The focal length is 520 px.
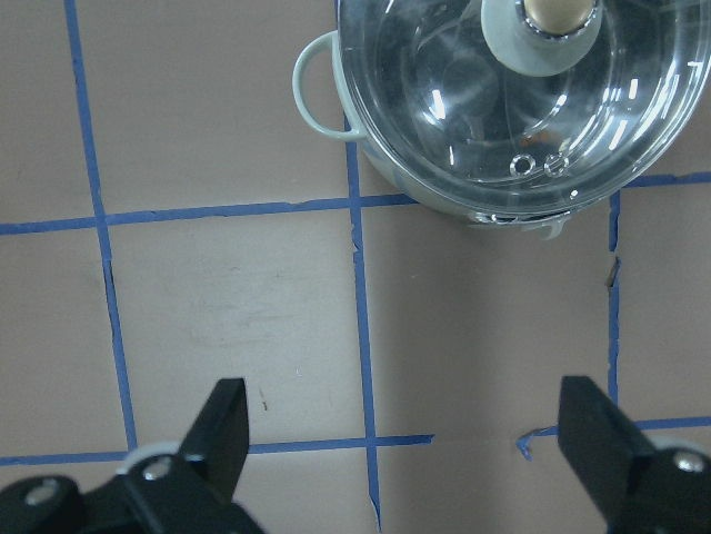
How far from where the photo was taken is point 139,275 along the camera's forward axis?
490 millimetres

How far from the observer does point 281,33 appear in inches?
17.95

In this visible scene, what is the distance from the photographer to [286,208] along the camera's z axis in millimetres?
479

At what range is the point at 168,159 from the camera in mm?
473

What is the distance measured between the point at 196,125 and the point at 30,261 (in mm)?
205

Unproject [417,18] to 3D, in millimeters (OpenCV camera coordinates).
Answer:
(41, -191, 402)

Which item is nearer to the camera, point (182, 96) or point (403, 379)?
point (182, 96)

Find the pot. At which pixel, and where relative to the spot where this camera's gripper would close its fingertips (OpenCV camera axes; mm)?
(500,100), offset (98, -171, 259)

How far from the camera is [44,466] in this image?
520 mm

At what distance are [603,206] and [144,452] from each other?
0.501m

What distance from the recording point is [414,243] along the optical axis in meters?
0.484

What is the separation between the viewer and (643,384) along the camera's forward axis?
50.4 cm

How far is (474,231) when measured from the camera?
1.580 feet

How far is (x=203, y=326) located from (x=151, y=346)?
0.055 metres

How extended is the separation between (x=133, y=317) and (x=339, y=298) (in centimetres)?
19.7

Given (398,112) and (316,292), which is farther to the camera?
(316,292)

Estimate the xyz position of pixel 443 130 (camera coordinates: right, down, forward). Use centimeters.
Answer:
(6.5, -11.0, 42.5)
